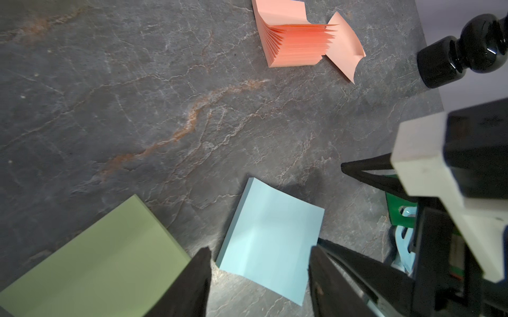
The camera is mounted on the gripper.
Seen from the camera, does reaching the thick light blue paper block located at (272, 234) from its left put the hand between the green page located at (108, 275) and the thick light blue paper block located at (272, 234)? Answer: yes
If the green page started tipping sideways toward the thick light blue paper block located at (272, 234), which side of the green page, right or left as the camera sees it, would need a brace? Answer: right
